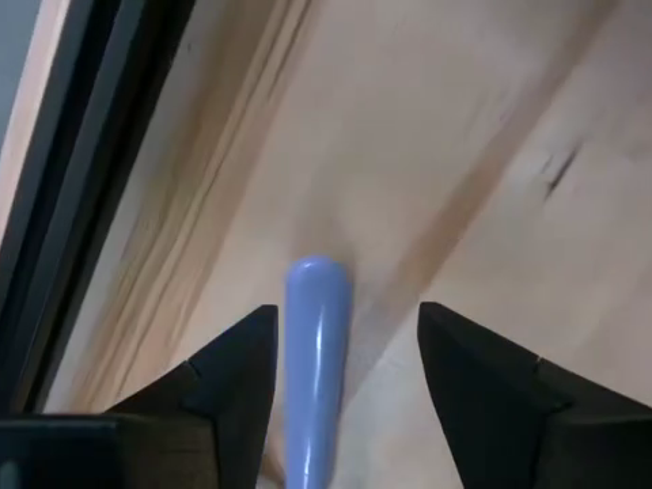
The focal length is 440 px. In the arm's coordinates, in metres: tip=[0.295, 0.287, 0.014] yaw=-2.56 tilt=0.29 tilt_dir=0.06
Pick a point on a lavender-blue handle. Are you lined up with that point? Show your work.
Lavender-blue handle: pixel (318, 283)
Spot straight below the gripper: (361, 310)
Error right in the image ≈ -0.011 m
Error up in the image ≈ 0.009 m
Image right, in the arm's axes = (cos(yaw), sin(yaw)) = (cos(-2.56), sin(-2.56)) = (-0.836, -0.549)
Image up, in the arm's axes = (-sin(yaw), cos(yaw)) = (0.549, -0.836)
Move = error right × image right + error up × image up = -0.011 × (-0.836, -0.549) + 0.009 × (0.549, -0.836) = (0.014, -0.001) m
Target = tip + move = (0.295, 0.287) + (0.014, -0.001) = (0.309, 0.286) m
Distance to move = √(0.014² + (-0.001)²) = 0.014 m
Lined up (within 0.02 m)? 0.014 < 0.02, so yes
